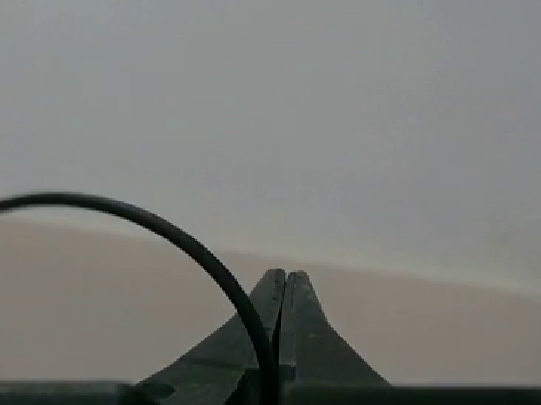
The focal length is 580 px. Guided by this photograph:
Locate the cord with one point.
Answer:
(118, 213)

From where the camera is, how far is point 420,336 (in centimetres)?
61.4

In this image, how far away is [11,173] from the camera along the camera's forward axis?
0.83m

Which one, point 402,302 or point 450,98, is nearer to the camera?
point 450,98

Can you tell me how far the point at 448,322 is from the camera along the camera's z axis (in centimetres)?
59.8

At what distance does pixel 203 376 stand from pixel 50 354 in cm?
88.1

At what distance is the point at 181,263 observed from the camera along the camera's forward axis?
29.07 inches

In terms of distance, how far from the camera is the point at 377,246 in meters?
0.62

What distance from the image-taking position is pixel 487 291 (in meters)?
0.58

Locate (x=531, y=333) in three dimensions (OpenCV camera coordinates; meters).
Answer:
(0.262, 0.131, 0.563)

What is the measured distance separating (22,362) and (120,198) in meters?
0.35

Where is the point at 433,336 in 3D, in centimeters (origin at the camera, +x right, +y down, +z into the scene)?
(17.4, 14.3, 60.7)

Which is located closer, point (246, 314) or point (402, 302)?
point (246, 314)

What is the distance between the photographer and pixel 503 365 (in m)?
0.58

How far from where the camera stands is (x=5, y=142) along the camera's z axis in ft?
2.71

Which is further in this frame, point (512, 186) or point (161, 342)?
point (161, 342)

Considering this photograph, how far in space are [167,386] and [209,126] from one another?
2.034 ft

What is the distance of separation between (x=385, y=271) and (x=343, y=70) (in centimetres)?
21.8
